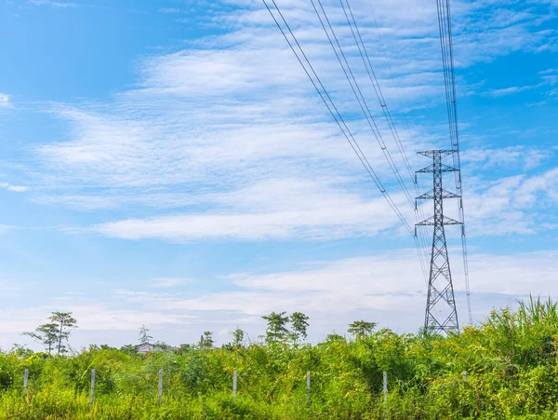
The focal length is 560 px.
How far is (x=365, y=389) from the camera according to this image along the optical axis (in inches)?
563

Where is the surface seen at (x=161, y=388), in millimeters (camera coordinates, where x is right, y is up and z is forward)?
(-2864, -4347, 13695)

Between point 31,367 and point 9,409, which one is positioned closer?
point 9,409

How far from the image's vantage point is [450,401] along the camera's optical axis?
12.9m

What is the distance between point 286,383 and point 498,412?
219 inches

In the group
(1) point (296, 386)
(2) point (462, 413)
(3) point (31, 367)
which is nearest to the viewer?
(2) point (462, 413)

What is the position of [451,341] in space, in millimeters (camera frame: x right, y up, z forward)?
(4623, -3514, 15078)

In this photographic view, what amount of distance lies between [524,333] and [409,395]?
122 inches

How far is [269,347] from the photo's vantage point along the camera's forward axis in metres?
17.2

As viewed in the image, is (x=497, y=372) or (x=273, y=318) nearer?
(x=497, y=372)

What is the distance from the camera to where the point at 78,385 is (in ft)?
58.4

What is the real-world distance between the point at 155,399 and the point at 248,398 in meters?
2.32

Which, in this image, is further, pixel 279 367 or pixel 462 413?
pixel 279 367

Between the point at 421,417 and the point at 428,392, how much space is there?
2.44 ft

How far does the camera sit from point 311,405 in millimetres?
13891

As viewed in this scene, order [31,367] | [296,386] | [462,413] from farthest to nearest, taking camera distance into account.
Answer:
[31,367], [296,386], [462,413]

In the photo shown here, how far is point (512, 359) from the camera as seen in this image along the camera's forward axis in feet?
43.3

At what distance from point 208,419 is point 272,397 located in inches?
120

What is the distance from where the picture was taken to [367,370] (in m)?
14.8

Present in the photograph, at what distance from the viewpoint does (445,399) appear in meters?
12.9

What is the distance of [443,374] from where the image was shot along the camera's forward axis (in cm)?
1395

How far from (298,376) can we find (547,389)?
6.27 metres

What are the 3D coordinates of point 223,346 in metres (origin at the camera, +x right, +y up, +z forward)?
(-1.82, -4.50, 18.52)
